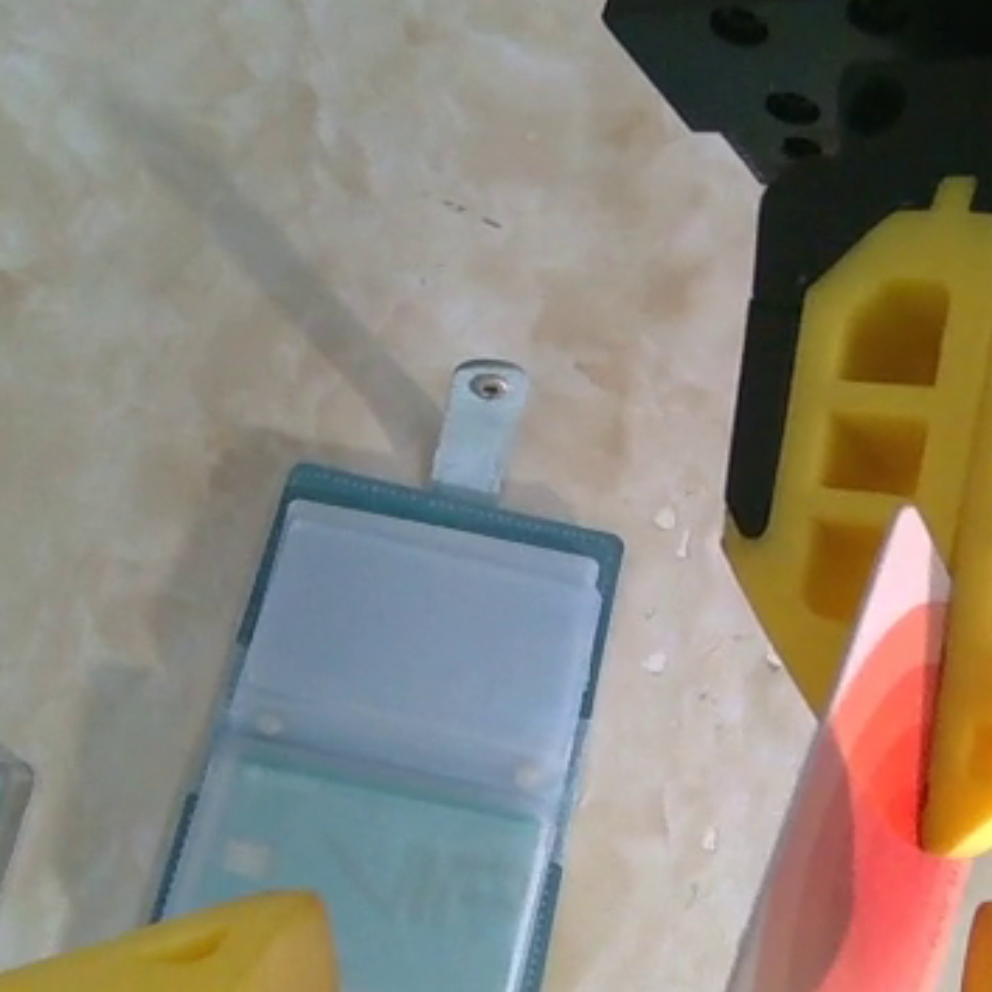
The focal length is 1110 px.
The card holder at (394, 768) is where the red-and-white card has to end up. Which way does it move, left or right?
left
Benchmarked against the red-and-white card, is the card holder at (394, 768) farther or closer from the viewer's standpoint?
farther
